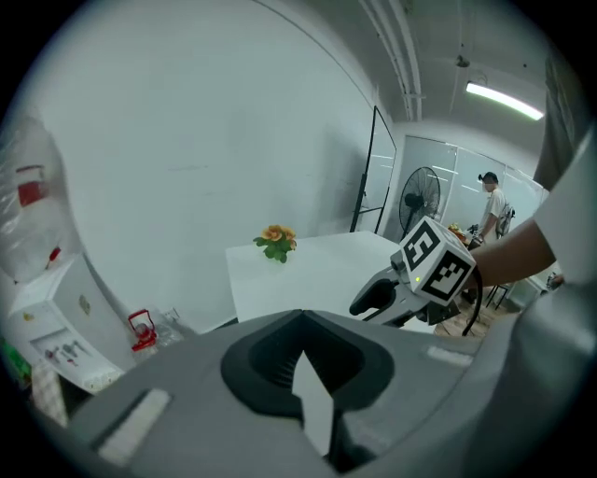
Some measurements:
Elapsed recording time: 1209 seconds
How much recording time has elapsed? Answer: The elapsed recording time is 1209 seconds.
i need the depth for the point near <307, 265>
I need it in mm. No need to be exact. Number only. Answer: 477
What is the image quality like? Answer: Slightly soft, with fisheye distortion and dark corners
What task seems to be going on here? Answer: Possibly handling the flower with two grippers
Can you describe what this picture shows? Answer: A wide-angle view past a gripper shows a white table with an orange flower on it, another gripper with a marker cube beside an arm, and a person in the background of a white-walled room.
Checking: how far is the fan near <421, 202> from my camera right now (mm)? No need to be exact. Number only. Answer: 1276
Say the depth of the spot at <326, 156>. I need it in mm. No need to be exact. Number only. Answer: 1022
which of the spot at <360, 266> and the spot at <253, 209> does the camera see from farther away Answer: spot at <253, 209>
